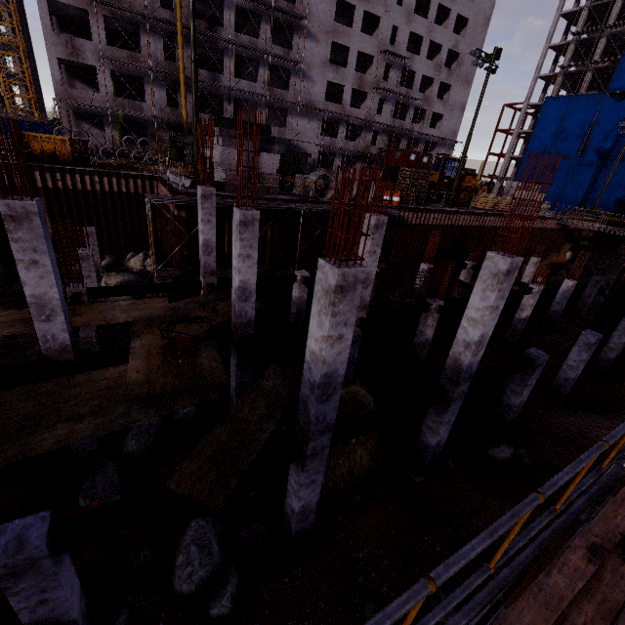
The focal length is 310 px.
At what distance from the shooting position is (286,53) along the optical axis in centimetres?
3644

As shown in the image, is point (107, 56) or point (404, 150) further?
point (404, 150)

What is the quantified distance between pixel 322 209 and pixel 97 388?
16947 mm

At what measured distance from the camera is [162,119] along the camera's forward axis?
32.1 meters

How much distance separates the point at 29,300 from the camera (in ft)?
24.0

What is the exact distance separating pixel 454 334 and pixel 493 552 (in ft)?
53.1

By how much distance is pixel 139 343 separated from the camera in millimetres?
9422

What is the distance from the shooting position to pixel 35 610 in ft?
16.4

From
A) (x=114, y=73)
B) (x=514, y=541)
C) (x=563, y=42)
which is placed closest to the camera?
(x=514, y=541)

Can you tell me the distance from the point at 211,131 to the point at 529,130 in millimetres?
63911

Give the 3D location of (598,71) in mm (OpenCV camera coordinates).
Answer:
(42761, -36036, 46781)

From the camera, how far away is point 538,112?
56.1 m

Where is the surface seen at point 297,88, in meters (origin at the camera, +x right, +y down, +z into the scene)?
(-1.87, -27.70, 38.62)

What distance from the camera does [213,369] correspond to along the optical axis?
8.74 metres

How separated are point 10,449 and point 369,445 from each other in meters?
9.27

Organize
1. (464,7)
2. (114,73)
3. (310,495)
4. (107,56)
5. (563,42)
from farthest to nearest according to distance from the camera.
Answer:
(563,42), (464,7), (114,73), (107,56), (310,495)

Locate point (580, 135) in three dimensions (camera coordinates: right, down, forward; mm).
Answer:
(40076, -26498, 46719)

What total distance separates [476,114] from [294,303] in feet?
71.2

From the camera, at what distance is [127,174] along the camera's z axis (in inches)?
842

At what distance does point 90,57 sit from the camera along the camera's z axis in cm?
2891

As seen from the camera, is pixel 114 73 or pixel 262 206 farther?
pixel 114 73

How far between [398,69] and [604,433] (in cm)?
4978

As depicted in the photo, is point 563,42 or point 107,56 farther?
point 563,42
